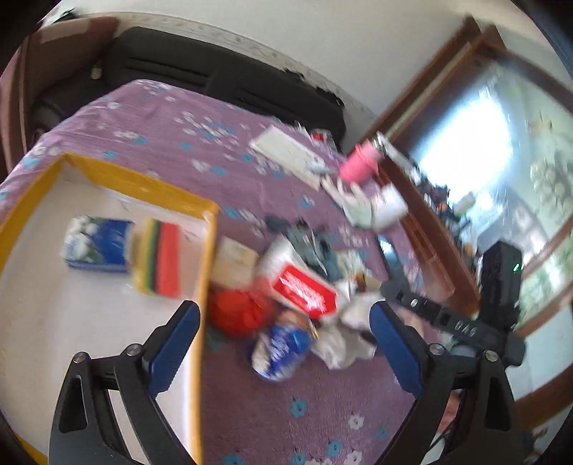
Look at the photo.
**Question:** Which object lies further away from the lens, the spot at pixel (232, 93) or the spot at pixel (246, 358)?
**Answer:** The more distant is the spot at pixel (232, 93).

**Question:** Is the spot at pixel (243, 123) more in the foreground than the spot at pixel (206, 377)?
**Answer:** no

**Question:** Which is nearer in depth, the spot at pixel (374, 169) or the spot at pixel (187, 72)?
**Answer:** The spot at pixel (374, 169).

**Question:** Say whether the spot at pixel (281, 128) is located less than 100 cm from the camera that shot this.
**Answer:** yes

